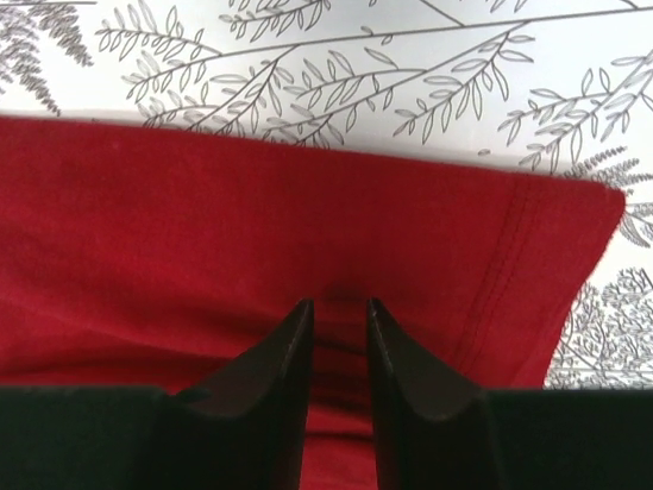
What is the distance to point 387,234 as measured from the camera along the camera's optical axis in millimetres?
145

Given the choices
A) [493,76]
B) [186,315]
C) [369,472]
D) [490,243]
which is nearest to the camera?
[493,76]

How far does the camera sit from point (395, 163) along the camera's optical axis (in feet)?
0.44

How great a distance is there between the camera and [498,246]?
0.460 feet

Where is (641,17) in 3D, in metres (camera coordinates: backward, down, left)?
(-0.108, -0.055, -0.076)

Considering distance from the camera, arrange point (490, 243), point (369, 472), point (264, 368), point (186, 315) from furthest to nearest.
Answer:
point (369, 472) > point (186, 315) > point (490, 243) > point (264, 368)

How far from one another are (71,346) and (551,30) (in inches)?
7.81

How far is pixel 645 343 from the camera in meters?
0.16

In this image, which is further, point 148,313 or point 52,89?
point 148,313

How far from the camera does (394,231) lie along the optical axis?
0.14 m

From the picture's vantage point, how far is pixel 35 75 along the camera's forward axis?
0.13m

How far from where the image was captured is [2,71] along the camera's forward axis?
134mm

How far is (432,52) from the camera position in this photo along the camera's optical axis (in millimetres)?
118

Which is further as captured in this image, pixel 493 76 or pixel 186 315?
pixel 186 315

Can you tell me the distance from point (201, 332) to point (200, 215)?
4.7 cm

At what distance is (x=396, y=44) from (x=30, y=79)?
0.10 meters

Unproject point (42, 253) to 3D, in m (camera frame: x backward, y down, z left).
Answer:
(-0.162, 0.003, 0.097)

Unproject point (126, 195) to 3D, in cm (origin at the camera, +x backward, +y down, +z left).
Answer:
(-14.6, -1.5, 6.2)

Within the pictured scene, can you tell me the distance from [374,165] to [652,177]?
7.9 centimetres

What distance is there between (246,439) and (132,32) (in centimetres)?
11.4

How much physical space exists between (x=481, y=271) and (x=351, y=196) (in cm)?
4.7

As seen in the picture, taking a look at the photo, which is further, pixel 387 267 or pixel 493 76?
pixel 387 267

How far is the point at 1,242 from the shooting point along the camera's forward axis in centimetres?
16.0
